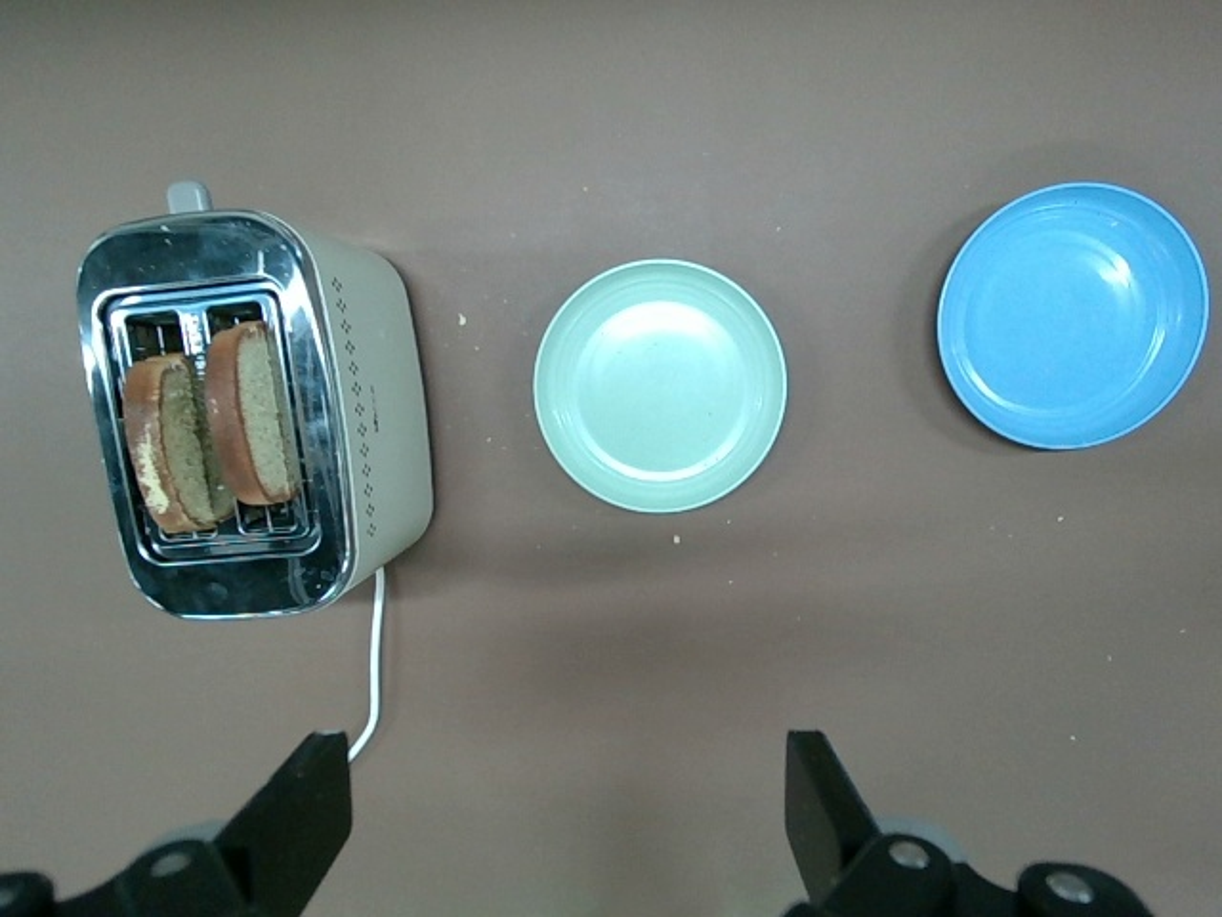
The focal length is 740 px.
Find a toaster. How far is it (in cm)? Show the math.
Location: (176, 277)
Edge pixels: (223, 210), (298, 610)
Size in the image = sqrt((298 - 223)^2 + (610 - 210)^2) = 407 px
True size: about 24.4 cm
Distance from the camera = focal length * true size / size in the image = 740 * 24.4 / 407 = 44.4 cm
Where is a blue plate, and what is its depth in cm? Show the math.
Location: (1075, 295)
Edge pixels: (1073, 184), (1073, 447)
Size in the image = 447 - 184 = 263 px
True size: about 19.8 cm
Distance from the camera = focal length * true size / size in the image = 740 * 19.8 / 263 = 55.7 cm
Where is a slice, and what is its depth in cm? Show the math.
Location: (243, 392)
Edge pixels: (230, 329), (265, 505)
Size in the image = sqrt((265 - 230)^2 + (505 - 329)^2) = 179 px
True size: about 10.2 cm
Distance from the camera = focal length * true size / size in the image = 740 * 10.2 / 179 = 42.2 cm
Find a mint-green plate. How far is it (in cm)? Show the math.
Location: (659, 367)
Edge pixels: (660, 260), (660, 511)
Size in the image = 511 - 260 = 251 px
True size: about 19.8 cm
Distance from the camera = focal length * true size / size in the image = 740 * 19.8 / 251 = 58.4 cm
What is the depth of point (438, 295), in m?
0.608
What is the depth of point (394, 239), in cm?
60.4
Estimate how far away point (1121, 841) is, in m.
0.639
